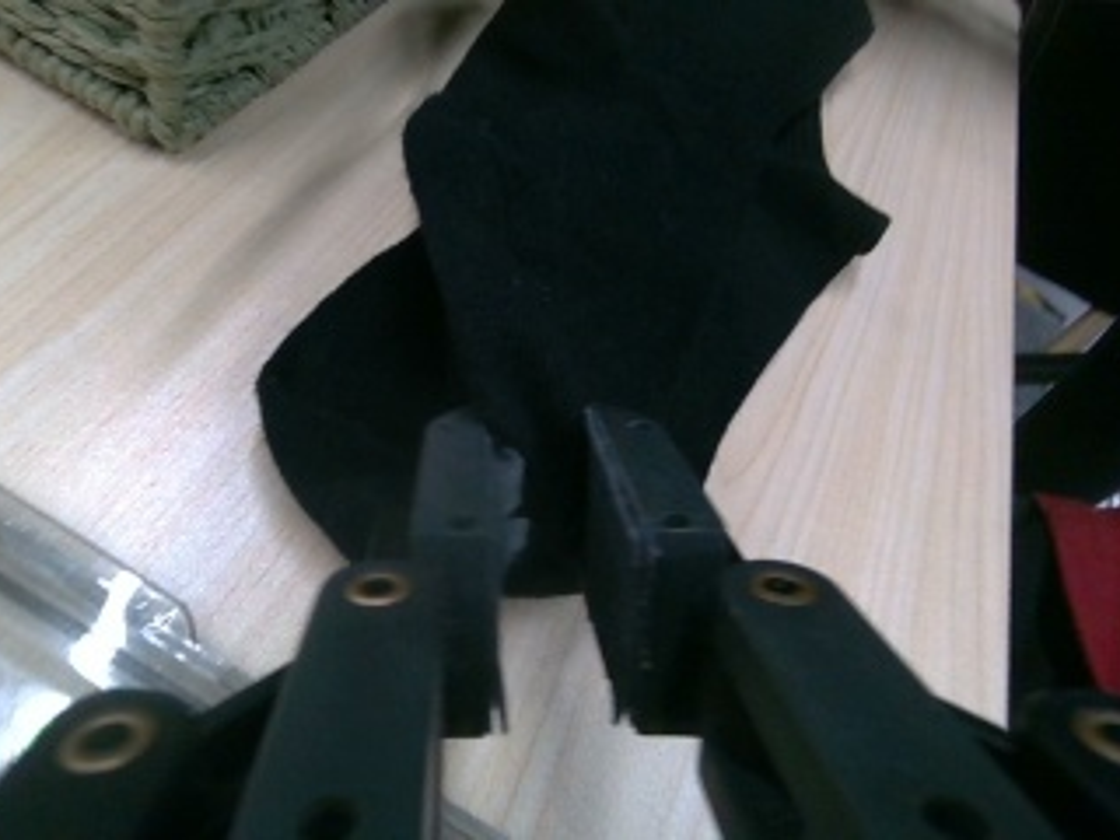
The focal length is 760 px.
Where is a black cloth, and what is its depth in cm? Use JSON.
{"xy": [642, 222], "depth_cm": 18.1}
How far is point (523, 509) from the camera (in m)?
0.105
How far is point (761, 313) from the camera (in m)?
0.185
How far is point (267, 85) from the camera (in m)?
0.170
